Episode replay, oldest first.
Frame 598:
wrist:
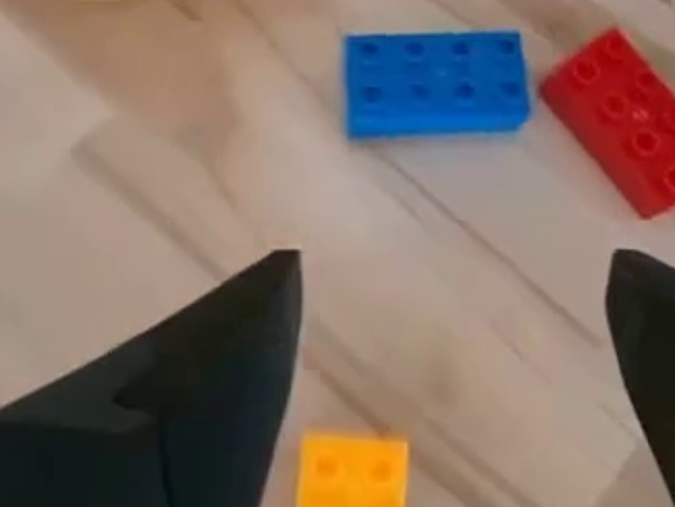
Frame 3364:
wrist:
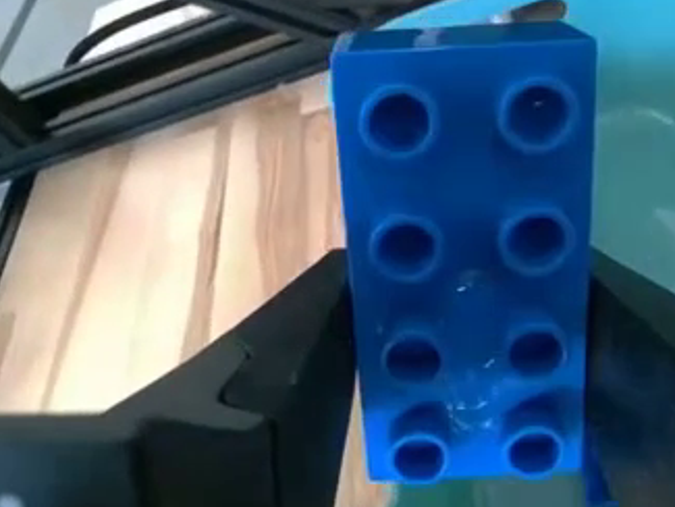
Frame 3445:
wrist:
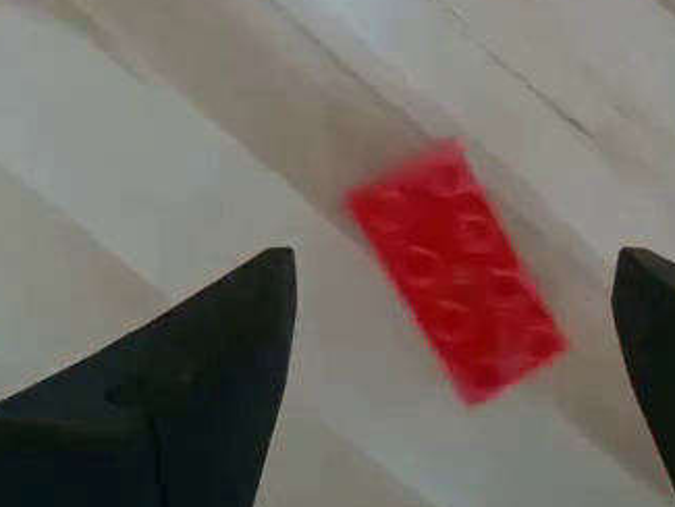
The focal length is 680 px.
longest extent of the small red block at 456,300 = 63 mm
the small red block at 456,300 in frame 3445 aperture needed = 30 mm
